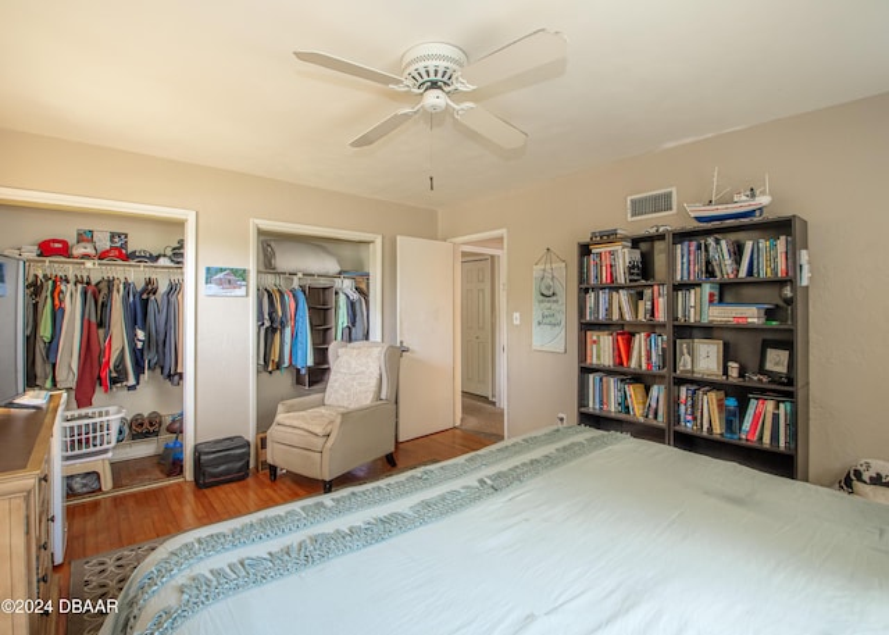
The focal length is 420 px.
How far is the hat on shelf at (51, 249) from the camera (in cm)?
316.0
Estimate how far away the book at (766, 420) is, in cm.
231.6
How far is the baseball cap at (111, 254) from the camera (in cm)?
335.0
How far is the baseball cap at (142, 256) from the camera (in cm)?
349.4
